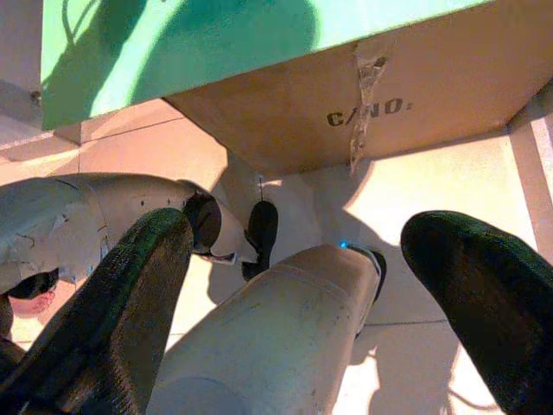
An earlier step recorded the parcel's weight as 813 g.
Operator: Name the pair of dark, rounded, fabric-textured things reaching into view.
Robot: The gripper's fingers
Operator: Determine the additional camera distance of the box at column 390, row 94 over pixel column 455, row 328. No need to be exact.
Robot: About 35 centimeters
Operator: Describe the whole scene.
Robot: A gripper with two dark fingers is seen over a pale tiled floor, facing a brown cardboard box with a green top. Pale, rounded robot-like parts with dark joints are in view below the box, and strong light casts shadows across the scene.
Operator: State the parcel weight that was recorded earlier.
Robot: The parcel's recorded weight was 813 g.
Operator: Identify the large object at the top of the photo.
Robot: It is a cardboard box with a green upper surface.
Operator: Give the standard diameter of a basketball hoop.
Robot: 18 inches (about 46 cm)
Operator: Ranking pixel column 28, row 159 and pixel column 542, row 301 by distance from the camera, which comes out farther?
Robot: Pixel column 28, row 159
